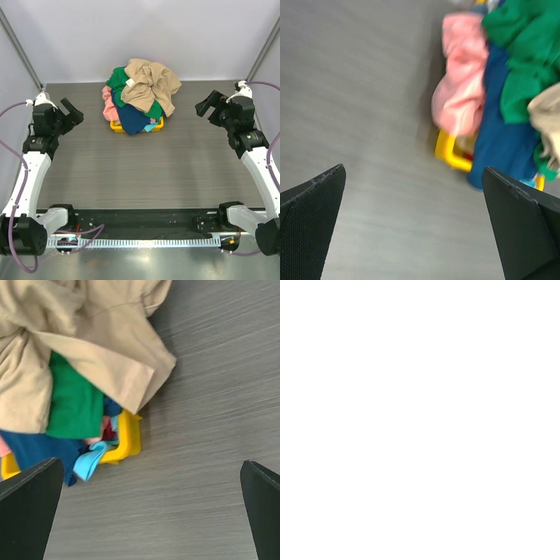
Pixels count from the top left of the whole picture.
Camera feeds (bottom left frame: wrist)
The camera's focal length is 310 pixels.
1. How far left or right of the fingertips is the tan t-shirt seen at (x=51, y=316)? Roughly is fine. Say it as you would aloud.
Left twelve centimetres.
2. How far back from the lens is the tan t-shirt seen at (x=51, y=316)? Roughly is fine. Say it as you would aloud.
Thirty-five centimetres.
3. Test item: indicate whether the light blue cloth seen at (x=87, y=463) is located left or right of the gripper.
Left.
